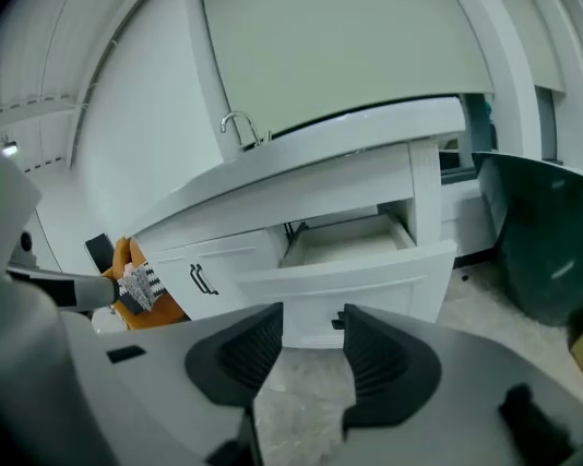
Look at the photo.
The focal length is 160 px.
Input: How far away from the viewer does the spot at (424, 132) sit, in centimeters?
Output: 15.2
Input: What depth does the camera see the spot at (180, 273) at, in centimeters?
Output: 55.6
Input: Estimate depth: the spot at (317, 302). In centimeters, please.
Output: 22.8
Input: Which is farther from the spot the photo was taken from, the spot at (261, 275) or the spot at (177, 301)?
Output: spot at (177, 301)
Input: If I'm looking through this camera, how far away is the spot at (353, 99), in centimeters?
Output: 65.7
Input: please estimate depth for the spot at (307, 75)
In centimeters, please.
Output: 66.1
